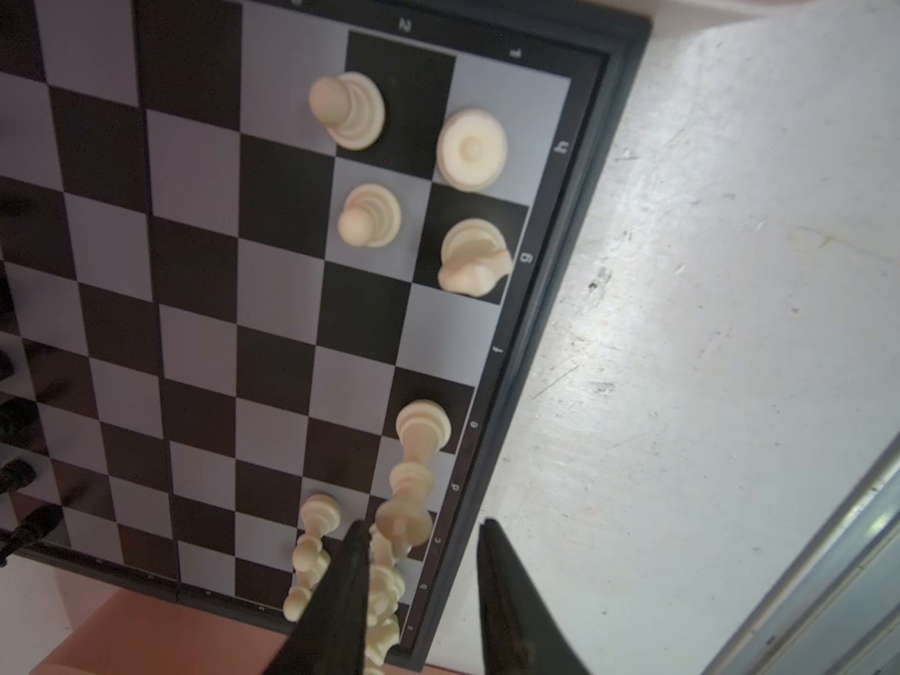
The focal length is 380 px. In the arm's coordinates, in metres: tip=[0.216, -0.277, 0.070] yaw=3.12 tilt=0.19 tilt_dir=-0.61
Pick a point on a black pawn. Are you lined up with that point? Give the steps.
Black pawn: pixel (43, 518)
Where the gripper would land: (416, 548)
Gap right in the picture ≈ -0.186 m
Gap up in the picture ≈ -0.060 m (measured in the arm's xy plane; from this camera angle, the point appears above the landing spot)
Picture right, in the arm's axes = (cos(yaw), sin(yaw)) = (cos(3.12), sin(3.12)) = (-1.000, 0.022)
Picture up, in the arm's axes = (-sin(yaw), cos(yaw)) = (-0.022, -1.000)
Move = gap right × picture right + gap up × picture up = -0.186 × (-1.000, 0.022) + (-0.060) × (-0.022, -1.000) = (0.187, 0.056) m
Target = tip + move = (0.216, -0.277) + (0.187, 0.056) = (0.403, -0.221) m
Distance to move = √(0.187² + 0.056²) = 0.195 m
Lined up (within 0.02 m)? 0.195 ≥ 0.02, so no
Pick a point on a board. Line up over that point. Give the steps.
Board: pixel (223, 347)
Where the gripper would land: (416, 548)
Gap right in the picture ≈ -0.074 m
Gap up in the picture ≈ 0.030 m
Picture right, in the arm's axes = (cos(yaw), sin(yaw)) = (cos(3.12), sin(3.12)) = (-1.000, 0.022)
Picture up, in the arm's axes = (-sin(yaw), cos(yaw)) = (-0.022, -1.000)
Move = gap right × picture right + gap up × picture up = -0.074 × (-1.000, 0.022) + 0.030 × (-0.022, -1.000) = (0.073, -0.032) m
Target = tip + move = (0.216, -0.277) + (0.073, -0.032) = (0.289, -0.309) m
Distance to move = √(0.073² + (-0.032)²) = 0.080 m
Lined up before moving (within 0.02 m)? 0.080 ≥ 0.02, so no
